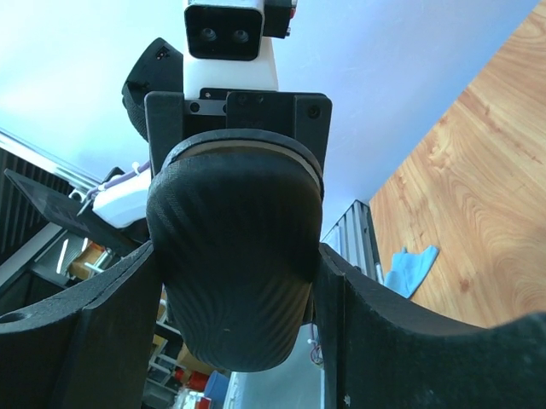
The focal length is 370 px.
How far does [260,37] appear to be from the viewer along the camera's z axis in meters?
0.204

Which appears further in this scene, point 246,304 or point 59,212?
point 59,212

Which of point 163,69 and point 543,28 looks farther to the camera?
point 543,28

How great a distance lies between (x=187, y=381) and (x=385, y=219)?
4.106 m

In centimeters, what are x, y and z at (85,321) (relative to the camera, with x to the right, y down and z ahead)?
(-3.9, 2.4, 7.4)

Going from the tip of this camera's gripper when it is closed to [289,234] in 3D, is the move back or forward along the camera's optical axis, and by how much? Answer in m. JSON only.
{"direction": "back", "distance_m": 0.026}

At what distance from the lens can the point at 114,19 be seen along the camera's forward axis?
26.54 inches

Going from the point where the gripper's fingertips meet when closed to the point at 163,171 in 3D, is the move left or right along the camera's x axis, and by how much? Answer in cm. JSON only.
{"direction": "left", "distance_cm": 2.1}

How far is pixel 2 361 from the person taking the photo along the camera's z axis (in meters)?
0.050

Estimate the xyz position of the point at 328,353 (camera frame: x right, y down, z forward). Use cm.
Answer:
(1.7, 4.7, 11.7)

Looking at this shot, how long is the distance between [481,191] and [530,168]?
0.061 metres

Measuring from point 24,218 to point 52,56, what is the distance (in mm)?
4087

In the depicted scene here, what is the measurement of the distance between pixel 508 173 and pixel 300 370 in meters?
0.454

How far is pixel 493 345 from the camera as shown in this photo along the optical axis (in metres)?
0.043

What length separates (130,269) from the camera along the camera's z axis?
0.106 metres

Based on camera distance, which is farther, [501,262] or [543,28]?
[543,28]

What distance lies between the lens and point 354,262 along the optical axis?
67.6 cm

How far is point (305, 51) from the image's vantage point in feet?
2.203

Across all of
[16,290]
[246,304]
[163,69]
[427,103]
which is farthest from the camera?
[16,290]

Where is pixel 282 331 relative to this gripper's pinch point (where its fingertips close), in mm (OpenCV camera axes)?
(18, 34, 3)

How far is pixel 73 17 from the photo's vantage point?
679 millimetres

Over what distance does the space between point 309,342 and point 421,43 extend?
0.559 metres

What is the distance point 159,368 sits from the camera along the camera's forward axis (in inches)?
165.20

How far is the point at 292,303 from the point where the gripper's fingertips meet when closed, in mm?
30

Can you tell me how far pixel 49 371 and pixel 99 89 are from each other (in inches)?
32.14

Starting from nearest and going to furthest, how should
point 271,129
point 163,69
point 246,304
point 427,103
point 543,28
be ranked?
point 246,304 → point 271,129 → point 163,69 → point 543,28 → point 427,103

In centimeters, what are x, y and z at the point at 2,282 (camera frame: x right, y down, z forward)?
(-296.7, 85.6, 382.8)
